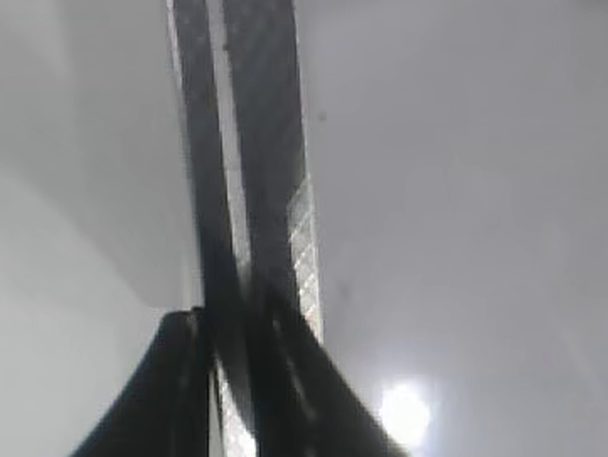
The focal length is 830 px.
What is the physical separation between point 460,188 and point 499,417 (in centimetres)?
5.2

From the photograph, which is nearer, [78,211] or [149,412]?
[149,412]

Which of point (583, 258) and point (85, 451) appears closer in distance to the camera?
point (85, 451)

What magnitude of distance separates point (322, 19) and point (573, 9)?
0.138ft

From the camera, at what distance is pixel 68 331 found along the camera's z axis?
6.33 inches

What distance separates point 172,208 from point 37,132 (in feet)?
0.092

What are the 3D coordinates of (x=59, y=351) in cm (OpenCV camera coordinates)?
(-4.8, 2.4, 16.3)

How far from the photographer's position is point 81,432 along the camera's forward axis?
172mm

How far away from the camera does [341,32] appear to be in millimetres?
140

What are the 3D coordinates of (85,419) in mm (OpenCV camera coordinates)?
(-45, 39, 171)

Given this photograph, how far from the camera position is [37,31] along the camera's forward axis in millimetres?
134

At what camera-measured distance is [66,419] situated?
0.558 ft

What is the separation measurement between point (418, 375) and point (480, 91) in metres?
0.058

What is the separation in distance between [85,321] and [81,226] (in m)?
0.020

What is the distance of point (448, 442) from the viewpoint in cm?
18.0

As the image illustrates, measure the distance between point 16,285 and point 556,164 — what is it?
103mm

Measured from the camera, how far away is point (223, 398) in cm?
14.0

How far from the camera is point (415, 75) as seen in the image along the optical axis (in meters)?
0.145

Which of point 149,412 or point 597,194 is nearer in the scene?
point 149,412

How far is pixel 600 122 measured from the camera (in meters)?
0.154

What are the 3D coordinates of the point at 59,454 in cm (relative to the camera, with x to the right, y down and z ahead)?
(-5.1, 4.7, 17.4)
